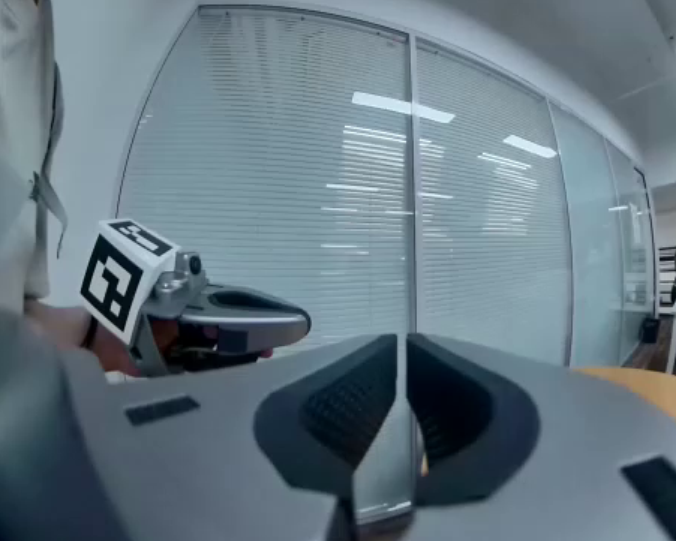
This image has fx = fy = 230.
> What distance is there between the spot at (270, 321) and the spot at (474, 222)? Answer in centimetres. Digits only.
92.2
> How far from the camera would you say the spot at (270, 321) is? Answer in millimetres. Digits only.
185
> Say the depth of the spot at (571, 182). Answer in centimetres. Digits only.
89.9
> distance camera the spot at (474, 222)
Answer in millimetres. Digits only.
824
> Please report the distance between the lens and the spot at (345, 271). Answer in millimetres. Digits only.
780
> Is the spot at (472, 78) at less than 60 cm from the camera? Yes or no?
No.
